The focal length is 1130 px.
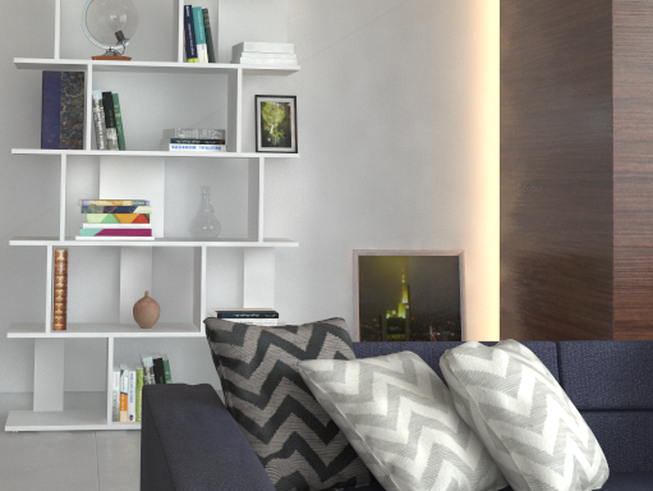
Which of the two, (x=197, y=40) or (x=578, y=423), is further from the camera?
(x=197, y=40)

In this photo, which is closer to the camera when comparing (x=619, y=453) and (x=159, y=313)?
(x=619, y=453)

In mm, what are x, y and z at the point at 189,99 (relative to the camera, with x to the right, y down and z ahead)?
(-583, -624, 4772)

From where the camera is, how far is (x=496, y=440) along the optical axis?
250 centimetres

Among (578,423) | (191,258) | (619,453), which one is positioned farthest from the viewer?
(191,258)

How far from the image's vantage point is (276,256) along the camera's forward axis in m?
4.90

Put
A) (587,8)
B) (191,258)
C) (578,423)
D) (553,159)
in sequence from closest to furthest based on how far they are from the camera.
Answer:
1. (578,423)
2. (587,8)
3. (553,159)
4. (191,258)

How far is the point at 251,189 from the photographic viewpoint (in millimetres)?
4754

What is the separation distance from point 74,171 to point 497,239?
6.17ft

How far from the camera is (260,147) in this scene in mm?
4802

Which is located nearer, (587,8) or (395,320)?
(587,8)

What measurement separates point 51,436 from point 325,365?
2.19 meters

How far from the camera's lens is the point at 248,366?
98.9 inches

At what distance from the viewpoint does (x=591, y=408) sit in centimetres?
290

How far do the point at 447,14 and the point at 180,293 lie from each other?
170 cm

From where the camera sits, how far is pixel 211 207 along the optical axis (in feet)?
15.1

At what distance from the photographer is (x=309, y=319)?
16.2 ft

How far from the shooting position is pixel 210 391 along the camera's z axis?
269cm

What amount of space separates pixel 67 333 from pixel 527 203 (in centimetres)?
191

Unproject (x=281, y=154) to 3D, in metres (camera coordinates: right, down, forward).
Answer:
(-0.18, -0.37, 4.56)

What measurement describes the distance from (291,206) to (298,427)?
96.7 inches

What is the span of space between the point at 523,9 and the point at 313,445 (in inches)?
106

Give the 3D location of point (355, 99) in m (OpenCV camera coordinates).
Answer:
(0.13, -0.64, 4.93)
